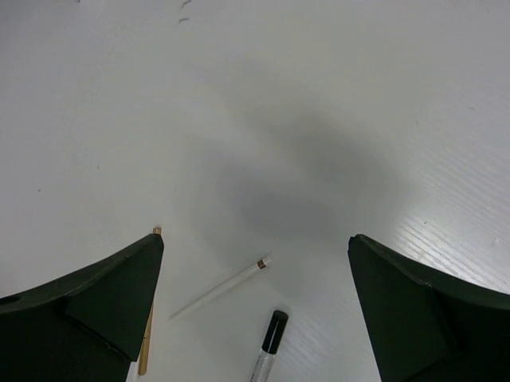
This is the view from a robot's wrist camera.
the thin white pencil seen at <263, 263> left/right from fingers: 0.6 cm to the right
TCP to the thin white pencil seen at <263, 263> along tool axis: 5.7 cm
